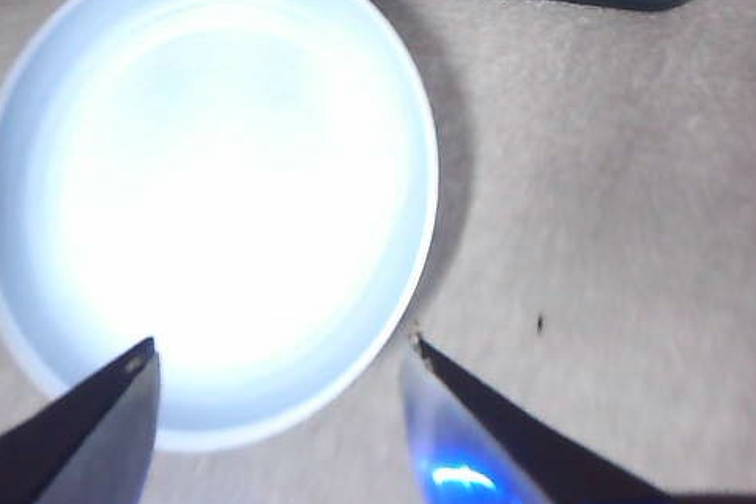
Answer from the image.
**Question:** What is the current distance between the fingertips and the plate at (208, 166), in cm?
**Answer:** 19.2 cm

